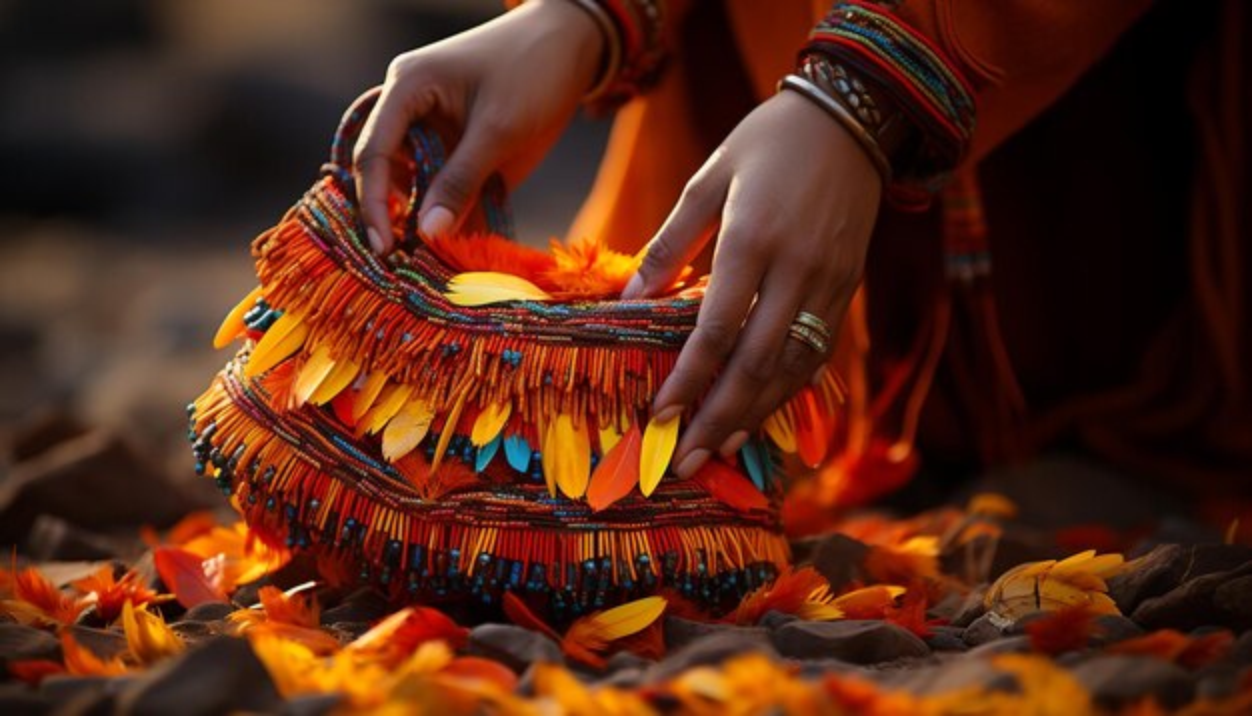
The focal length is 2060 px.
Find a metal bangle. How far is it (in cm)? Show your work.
Pixel: (841, 119)
Opposite edges: (789, 75), (891, 167)
Size in the image = sqrt((891 - 789)**2 + (167 - 75)**2) = 137 px
Physical size ~ 5.8 cm
Distance = focal length * physical size / size in the image = 2060 * 5.8 / 137 = 87.2 cm
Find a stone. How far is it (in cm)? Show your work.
Pixel: (849, 641)
Opposite edges: (773, 637), (929, 649)
Size in the image = sqrt((929 - 773)**2 + (649 - 637)**2) = 156 px
Physical size ~ 6.1 cm
Distance = focal length * physical size / size in the image = 2060 * 6.1 / 156 = 80.6 cm
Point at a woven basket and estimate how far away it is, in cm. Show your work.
Pixel: (473, 423)
Opposite edges: (227, 327), (785, 543)
Size in the image = sqrt((785 - 227)**2 + (543 - 327)**2) = 598 px
Physical size ~ 24.0 cm
Distance = focal length * physical size / size in the image = 2060 * 24.0 / 598 = 82.7 cm
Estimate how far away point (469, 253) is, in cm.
87.3
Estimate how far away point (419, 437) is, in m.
0.817
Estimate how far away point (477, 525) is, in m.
0.812
